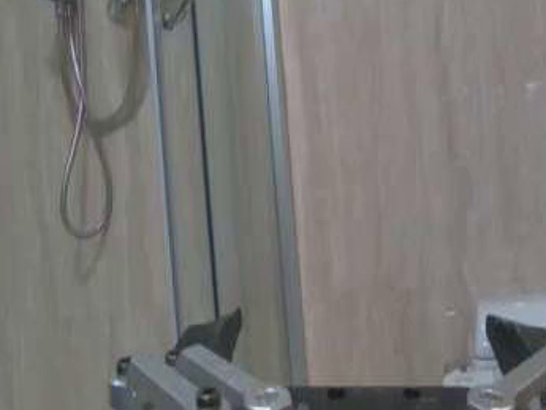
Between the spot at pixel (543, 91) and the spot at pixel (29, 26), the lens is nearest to the spot at pixel (543, 91).
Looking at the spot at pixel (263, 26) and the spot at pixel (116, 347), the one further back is the spot at pixel (116, 347).
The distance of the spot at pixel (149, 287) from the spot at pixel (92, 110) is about 34 centimetres.
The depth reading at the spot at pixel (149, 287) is 125 centimetres.
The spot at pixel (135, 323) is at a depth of 127 centimetres.
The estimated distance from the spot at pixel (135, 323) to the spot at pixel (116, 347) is 7 centimetres.
